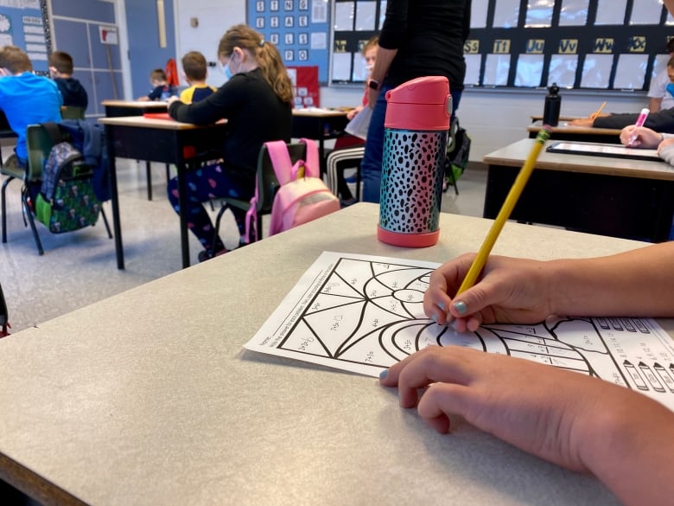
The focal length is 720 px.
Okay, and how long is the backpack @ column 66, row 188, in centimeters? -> Estimated 40.6 cm.
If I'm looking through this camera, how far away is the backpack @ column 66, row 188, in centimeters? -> Somewhere near 273.2 cm.
